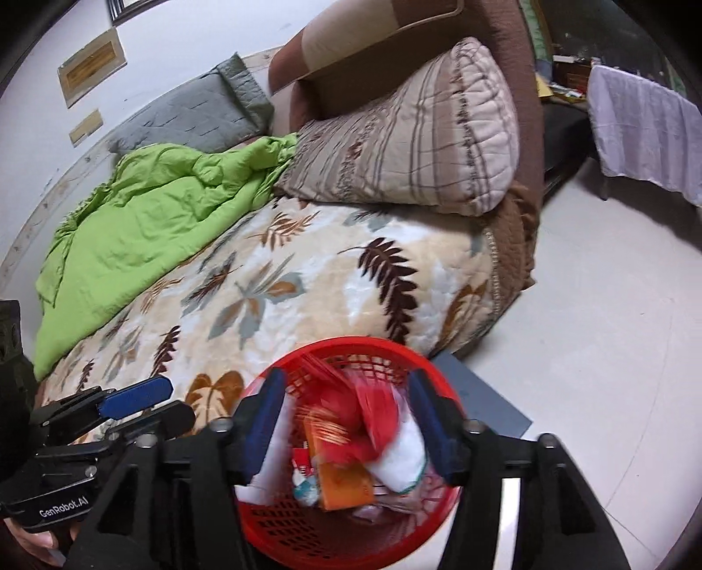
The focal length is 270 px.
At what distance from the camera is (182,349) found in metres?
0.34

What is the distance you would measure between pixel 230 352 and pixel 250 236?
0.33 m

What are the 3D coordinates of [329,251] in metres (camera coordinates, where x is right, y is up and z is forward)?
(-0.024, 0.077, 0.390)

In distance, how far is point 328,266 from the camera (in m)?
0.36

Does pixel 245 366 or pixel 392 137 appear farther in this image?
pixel 392 137

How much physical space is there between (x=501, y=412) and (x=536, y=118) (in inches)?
21.73

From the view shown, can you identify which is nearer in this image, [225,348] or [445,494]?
[445,494]

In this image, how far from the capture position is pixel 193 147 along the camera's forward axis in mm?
746

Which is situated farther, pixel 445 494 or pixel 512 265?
pixel 512 265

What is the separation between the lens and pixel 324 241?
0.42 meters

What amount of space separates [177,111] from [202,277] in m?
0.74

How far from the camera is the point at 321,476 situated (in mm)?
207

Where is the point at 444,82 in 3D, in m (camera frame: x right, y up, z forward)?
(0.143, 0.321, 0.274)

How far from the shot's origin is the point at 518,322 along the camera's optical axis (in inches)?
26.33

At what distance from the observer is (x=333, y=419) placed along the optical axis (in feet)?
0.80

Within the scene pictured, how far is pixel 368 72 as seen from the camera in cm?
48.5

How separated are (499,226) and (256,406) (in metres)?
0.40
